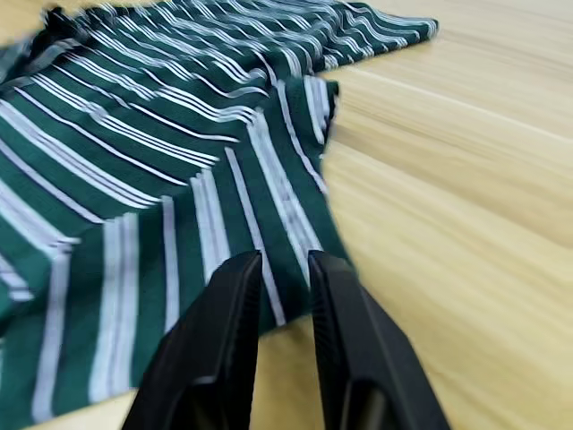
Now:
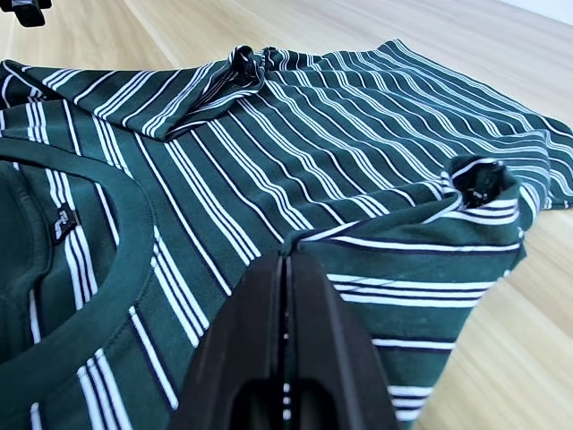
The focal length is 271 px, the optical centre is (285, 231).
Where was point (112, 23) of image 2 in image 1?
out of view
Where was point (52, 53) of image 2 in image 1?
out of view
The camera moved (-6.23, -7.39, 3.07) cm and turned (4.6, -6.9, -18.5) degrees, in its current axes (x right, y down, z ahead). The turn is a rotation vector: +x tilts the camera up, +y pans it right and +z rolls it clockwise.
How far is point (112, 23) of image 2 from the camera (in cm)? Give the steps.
Match in image 1: out of view, so can't triangulate
Depth: about 34.8 cm
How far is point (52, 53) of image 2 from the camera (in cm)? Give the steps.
Match in image 1: out of view, so can't triangulate
Depth: about 28.5 cm
